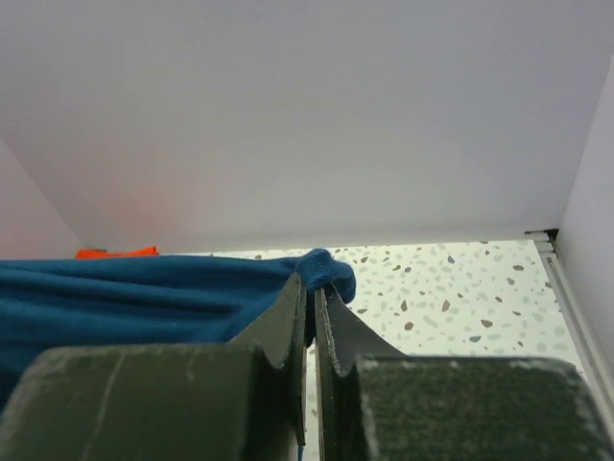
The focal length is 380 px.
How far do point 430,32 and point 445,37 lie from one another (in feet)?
0.083

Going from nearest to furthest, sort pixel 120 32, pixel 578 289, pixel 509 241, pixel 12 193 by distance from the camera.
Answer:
pixel 120 32 < pixel 578 289 < pixel 509 241 < pixel 12 193

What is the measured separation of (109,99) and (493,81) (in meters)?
0.694

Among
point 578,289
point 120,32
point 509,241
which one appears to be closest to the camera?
point 120,32

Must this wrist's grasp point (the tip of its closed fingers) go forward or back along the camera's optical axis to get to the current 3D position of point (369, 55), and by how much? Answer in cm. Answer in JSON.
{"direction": "forward", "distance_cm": 45.1}

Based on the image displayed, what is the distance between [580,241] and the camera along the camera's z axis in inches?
26.78

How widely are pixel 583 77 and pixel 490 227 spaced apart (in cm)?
31.8

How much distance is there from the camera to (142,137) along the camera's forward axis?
76.9cm

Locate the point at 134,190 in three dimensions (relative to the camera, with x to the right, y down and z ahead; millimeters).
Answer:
(-418, -106, 873)

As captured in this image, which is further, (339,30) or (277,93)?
(277,93)

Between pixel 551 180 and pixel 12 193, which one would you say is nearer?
pixel 551 180

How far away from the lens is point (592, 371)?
1.863 feet

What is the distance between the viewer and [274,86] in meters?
0.659

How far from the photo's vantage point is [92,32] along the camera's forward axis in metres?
0.639

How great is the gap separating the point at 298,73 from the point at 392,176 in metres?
0.264

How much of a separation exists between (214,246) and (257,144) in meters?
0.332

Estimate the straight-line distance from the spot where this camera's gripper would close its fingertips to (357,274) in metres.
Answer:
0.645

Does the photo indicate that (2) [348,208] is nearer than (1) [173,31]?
No

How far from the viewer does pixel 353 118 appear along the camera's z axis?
2.222 ft

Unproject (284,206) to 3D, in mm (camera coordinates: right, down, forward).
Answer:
(-67, -65, 840)

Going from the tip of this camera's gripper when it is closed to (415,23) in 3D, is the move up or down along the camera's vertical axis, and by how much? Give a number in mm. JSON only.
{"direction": "up", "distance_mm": 338}

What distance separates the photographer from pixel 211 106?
27.58 inches

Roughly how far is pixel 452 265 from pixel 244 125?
1.612 feet

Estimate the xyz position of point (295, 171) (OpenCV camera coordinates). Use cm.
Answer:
(-3.8, -13.3, 77.2)

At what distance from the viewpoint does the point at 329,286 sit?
0.124m

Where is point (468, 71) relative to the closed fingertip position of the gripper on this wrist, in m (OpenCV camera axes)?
(0.247, -0.280, 0.447)

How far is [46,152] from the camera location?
83.5 centimetres
